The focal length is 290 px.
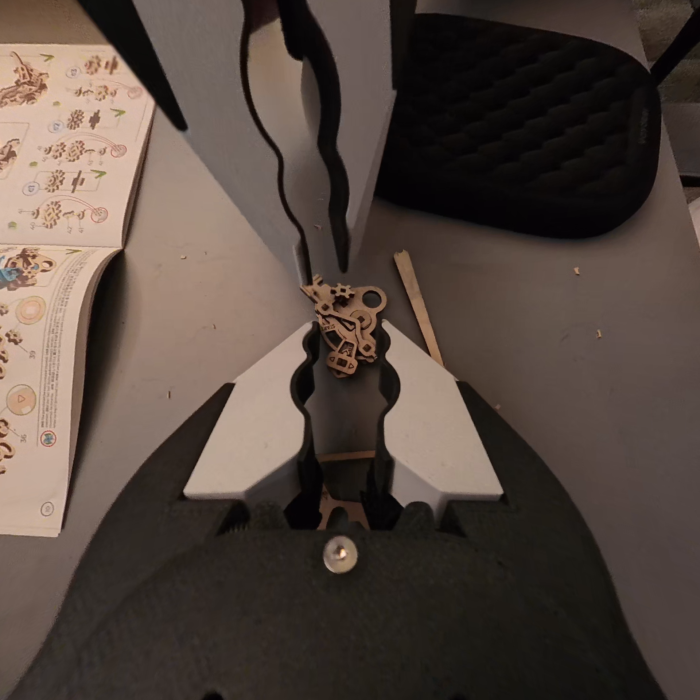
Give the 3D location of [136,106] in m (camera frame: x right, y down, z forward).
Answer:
(-0.140, -0.159, 0.192)

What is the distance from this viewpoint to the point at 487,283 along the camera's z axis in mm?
164

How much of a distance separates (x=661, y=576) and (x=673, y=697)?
0.145 feet

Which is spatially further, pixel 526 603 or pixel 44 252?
pixel 44 252

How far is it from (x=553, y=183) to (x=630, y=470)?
149 mm

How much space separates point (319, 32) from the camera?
0.270 ft

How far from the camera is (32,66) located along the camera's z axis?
0.658 feet

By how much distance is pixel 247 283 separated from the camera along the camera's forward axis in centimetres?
16.6

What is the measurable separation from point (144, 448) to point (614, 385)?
0.791 feet

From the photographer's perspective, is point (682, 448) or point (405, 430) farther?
point (682, 448)

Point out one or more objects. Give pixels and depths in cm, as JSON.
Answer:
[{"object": "grey table", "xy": [530, 378], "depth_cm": 15.2}, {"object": "little gear", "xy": [341, 292], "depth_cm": 14.9}, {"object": "black cushion", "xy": [511, 132], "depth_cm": 16.2}, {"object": "thin wooden strip", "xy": [416, 303], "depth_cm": 15.8}, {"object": "open instruction booklet", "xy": [57, 265], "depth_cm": 15.6}, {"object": "small flat wooden assembly", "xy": [346, 326], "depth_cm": 14.9}]

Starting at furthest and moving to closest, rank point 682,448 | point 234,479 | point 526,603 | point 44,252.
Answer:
point 44,252 > point 682,448 > point 234,479 > point 526,603

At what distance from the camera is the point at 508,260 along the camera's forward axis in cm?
16.6

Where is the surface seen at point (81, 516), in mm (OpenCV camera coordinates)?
(-129, 80, 141)

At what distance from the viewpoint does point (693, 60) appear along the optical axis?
1.072 metres

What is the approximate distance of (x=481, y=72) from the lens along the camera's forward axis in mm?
170

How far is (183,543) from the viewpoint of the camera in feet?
0.181

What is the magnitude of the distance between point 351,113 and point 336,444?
0.438 ft
